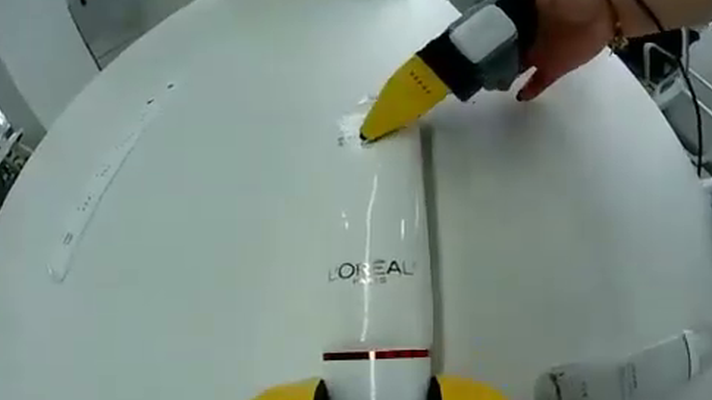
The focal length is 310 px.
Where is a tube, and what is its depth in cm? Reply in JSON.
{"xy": [376, 358], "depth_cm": 10.2}
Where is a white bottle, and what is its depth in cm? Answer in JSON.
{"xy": [579, 394], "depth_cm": 10.9}
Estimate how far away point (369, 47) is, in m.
0.28
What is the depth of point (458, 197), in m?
0.17
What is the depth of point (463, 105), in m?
0.22
